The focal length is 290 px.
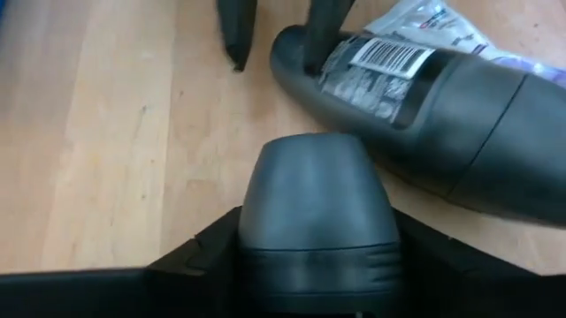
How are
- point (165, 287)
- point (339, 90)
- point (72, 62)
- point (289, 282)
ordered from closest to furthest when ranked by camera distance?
point (165, 287) < point (289, 282) < point (339, 90) < point (72, 62)

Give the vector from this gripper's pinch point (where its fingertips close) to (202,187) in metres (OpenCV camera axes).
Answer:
(-0.042, -0.009, 0.000)

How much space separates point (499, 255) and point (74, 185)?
0.161 metres

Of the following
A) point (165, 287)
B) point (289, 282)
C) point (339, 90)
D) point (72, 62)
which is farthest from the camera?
point (72, 62)

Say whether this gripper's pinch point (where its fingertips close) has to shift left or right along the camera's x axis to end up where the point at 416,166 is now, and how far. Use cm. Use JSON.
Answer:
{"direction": "right", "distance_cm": 3.0}

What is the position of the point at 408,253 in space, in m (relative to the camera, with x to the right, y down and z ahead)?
(0.034, 0.025, 0.078)

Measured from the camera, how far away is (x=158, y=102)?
4.72 inches

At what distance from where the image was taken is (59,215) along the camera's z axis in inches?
4.30

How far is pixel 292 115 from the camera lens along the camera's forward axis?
0.116m

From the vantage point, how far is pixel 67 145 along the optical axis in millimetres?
117

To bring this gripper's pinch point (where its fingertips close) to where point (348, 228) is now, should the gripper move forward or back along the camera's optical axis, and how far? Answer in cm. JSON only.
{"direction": "back", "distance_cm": 3.8}

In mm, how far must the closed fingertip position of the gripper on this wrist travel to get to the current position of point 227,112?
52

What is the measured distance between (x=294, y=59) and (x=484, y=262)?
0.086m

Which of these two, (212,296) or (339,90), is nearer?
(212,296)

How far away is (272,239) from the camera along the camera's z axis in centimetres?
7.3

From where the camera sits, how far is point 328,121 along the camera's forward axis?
0.337ft

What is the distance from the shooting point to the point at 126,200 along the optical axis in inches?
4.32

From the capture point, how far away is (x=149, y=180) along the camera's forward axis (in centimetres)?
11.1

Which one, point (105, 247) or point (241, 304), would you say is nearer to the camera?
point (241, 304)

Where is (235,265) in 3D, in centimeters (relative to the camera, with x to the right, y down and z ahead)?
(-1.3, 2.7, 7.6)

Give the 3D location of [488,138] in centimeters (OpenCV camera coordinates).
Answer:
(5.3, -0.6, 7.5)

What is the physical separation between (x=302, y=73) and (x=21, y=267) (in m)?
0.126

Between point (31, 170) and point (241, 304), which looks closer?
point (241, 304)

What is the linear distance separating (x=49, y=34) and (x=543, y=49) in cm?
21.9

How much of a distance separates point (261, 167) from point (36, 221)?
94 millimetres

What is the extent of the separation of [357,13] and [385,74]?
0.181 ft

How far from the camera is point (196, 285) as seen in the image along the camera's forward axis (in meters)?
0.053
